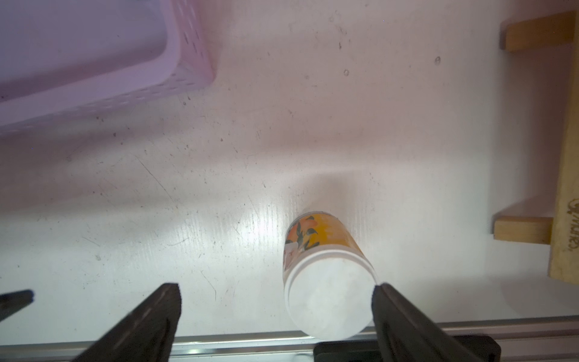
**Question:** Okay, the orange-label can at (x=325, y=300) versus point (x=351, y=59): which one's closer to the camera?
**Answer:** The orange-label can at (x=325, y=300).

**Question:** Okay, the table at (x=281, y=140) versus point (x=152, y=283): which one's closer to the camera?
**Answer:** The table at (x=281, y=140).

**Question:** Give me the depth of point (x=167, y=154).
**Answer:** About 19.8 cm.

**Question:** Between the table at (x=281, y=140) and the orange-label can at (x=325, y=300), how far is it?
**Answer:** About 12.8 cm.

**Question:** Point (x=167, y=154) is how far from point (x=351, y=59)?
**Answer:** About 19.0 cm.

